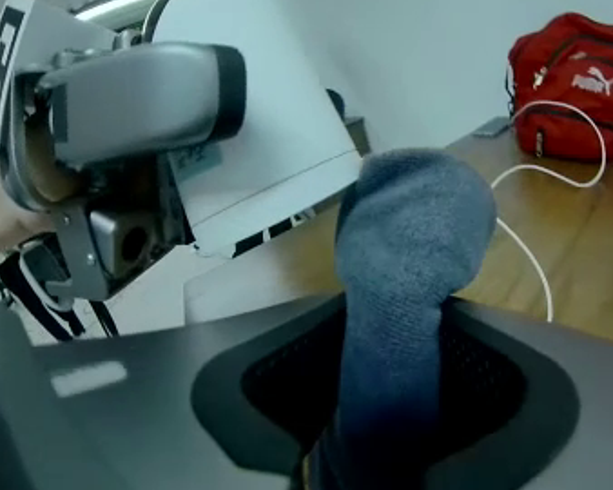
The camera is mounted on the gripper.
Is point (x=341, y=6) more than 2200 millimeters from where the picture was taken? no
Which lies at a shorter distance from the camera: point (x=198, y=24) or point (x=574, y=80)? point (x=198, y=24)
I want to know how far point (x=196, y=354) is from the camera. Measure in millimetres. about 69 millimeters
